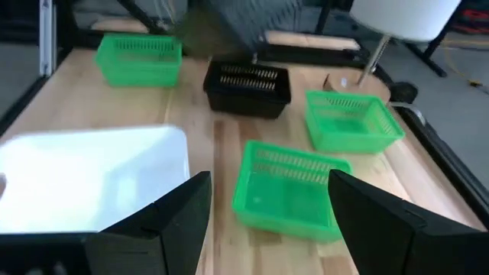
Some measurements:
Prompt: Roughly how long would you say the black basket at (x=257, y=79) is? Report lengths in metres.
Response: 0.156 meters

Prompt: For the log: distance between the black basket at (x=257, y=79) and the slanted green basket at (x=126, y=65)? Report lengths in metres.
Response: 0.242 meters

